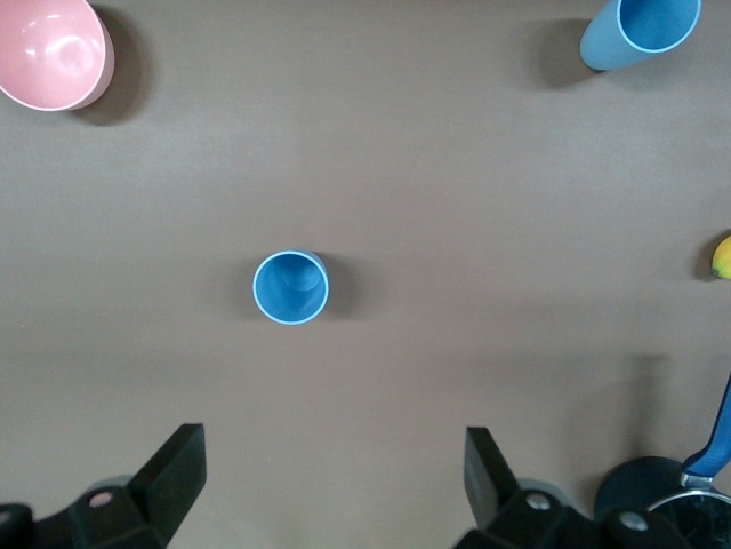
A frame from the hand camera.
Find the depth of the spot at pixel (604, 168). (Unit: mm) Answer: 542 millimetres
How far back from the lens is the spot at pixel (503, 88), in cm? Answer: 52.6 centimetres
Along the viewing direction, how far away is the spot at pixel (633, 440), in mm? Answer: 608 millimetres
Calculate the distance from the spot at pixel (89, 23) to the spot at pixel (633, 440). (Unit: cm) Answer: 86.5 centimetres
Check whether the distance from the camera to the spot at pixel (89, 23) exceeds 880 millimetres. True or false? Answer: False
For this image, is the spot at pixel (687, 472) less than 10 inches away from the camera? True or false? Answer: False
